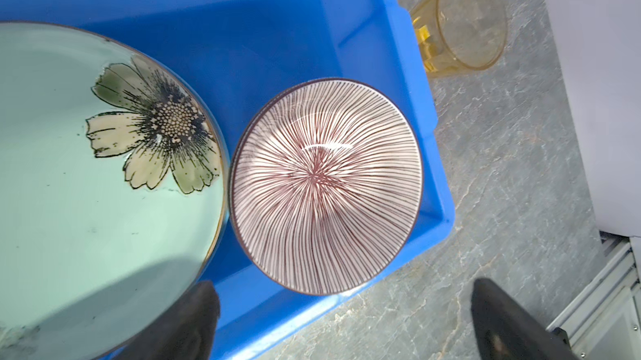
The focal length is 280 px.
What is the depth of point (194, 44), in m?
0.236
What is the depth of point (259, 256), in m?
0.142
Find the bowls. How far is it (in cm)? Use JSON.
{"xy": [325, 186], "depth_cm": 20.3}
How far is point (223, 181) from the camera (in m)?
0.205
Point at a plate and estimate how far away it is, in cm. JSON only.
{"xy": [46, 197], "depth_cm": 17.7}
